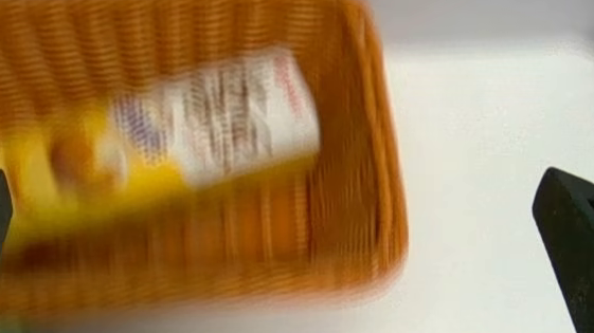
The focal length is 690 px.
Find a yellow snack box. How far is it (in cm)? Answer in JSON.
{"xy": [160, 144], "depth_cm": 38.9}
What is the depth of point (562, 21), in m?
0.48
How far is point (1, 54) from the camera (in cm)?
44.1
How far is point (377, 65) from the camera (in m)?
0.39
